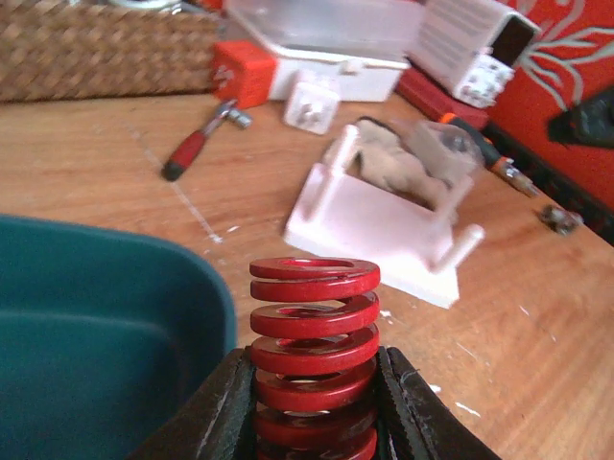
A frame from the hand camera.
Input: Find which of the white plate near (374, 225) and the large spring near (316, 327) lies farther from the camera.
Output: It would be the white plate.
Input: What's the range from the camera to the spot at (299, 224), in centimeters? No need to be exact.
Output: Close to 32 centimeters.
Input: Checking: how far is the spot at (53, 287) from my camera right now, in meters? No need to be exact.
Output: 0.20 meters or so.
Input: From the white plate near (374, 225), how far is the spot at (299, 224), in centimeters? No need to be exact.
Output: They're about 8 centimeters apart.
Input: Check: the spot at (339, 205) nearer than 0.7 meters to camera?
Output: yes
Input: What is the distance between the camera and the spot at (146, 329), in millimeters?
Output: Roughly 220 millimeters.
